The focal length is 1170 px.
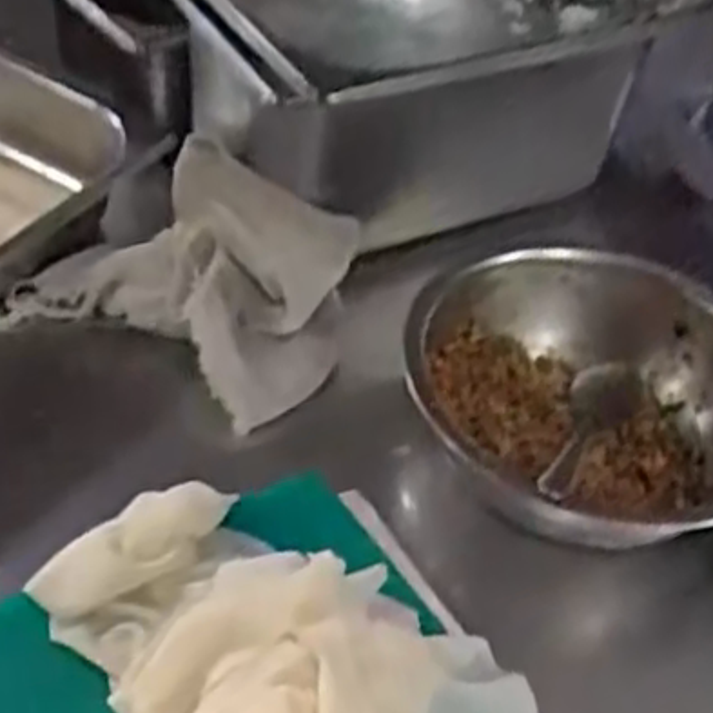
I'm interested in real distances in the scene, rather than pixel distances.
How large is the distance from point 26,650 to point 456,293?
320mm

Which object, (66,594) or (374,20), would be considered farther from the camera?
(374,20)

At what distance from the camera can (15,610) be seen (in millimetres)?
516

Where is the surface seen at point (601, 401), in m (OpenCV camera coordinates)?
(0.146, 0.027, 0.699)

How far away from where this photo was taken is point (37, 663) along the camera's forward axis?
500mm

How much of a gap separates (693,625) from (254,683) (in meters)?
0.300

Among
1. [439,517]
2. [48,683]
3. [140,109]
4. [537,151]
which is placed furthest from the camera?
[140,109]

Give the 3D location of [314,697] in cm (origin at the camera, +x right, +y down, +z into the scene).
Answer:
(-1.7, 13.9, 46.9)

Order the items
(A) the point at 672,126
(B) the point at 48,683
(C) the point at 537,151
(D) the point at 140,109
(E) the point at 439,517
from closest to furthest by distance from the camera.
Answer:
(B) the point at 48,683, (E) the point at 439,517, (C) the point at 537,151, (D) the point at 140,109, (A) the point at 672,126

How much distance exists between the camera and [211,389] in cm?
65.2

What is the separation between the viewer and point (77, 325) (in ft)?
2.302

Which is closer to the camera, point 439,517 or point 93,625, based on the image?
point 93,625

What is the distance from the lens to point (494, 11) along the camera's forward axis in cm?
74.5

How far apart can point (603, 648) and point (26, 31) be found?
0.597 m

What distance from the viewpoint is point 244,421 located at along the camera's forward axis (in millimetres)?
666

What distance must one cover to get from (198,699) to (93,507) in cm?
14.6

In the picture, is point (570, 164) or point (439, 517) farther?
point (570, 164)

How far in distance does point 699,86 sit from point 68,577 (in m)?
0.816

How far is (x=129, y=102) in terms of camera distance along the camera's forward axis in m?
0.844

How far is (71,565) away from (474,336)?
11.10 inches

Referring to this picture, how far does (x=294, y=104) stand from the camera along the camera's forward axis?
639mm

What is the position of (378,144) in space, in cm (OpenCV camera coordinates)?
(1.2, -11.9, 66.4)

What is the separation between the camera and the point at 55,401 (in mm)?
668
